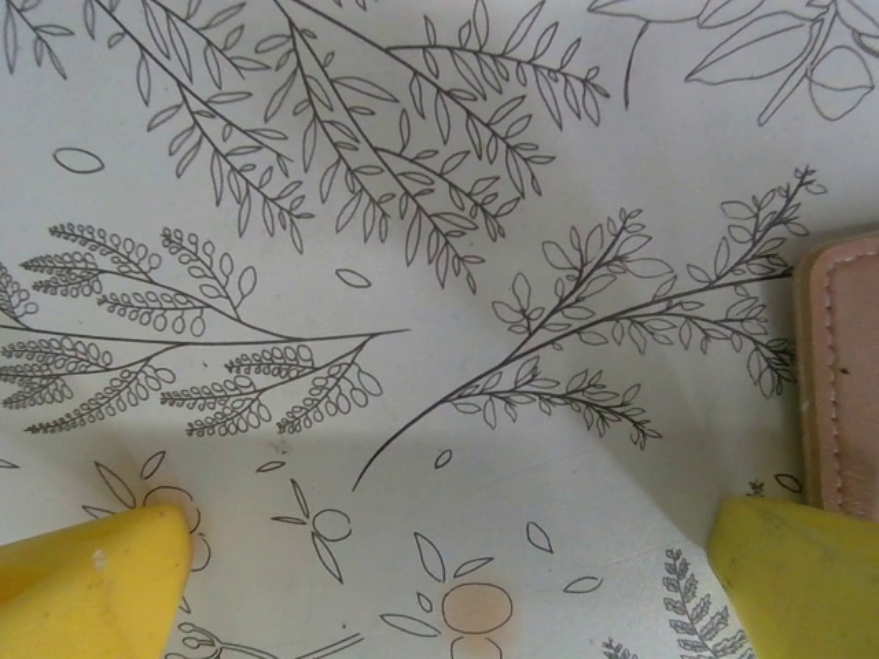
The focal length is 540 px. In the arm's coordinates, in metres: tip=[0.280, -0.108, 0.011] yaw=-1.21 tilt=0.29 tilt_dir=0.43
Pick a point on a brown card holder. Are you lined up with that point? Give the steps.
Brown card holder: pixel (838, 280)
Spot straight below the gripper: (454, 526)
Offset right in the image: about 0.060 m
Offset up in the image: about 0.043 m
Image right, in the arm's axes = (cos(yaw), sin(yaw)) = (cos(-1.21), sin(-1.21)) = (0.353, -0.936)
Image up, in the arm's axes = (-sin(yaw), cos(yaw)) = (0.936, 0.353)
Move = offset right * image right + offset up * image up = 0.060 * (0.353, -0.936) + 0.043 * (0.936, 0.353) = (0.061, -0.041) m
Target = tip + move = (0.280, -0.108) + (0.061, -0.041) = (0.341, -0.149) m
Length of the move = sqrt(0.061^2 + (-0.041)^2) = 0.073 m
Lined up (within 0.02 m)? 0.073 >= 0.02, so no
